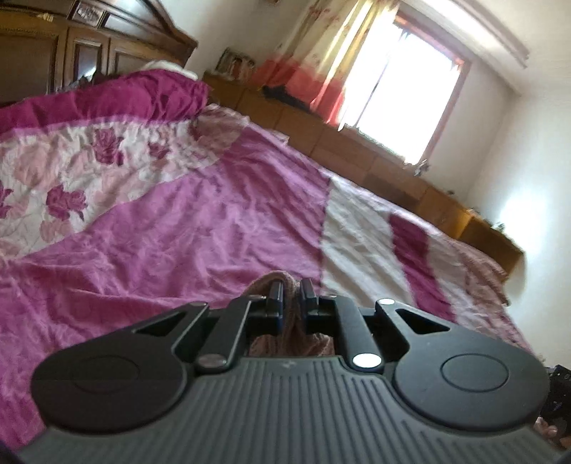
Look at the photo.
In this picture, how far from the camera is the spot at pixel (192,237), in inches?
18
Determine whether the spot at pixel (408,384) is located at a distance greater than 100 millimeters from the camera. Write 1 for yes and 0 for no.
0
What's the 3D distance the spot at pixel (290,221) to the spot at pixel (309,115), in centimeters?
175
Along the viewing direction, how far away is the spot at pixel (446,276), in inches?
35
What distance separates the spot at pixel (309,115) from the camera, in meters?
2.19
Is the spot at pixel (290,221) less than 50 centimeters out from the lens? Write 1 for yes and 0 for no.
0
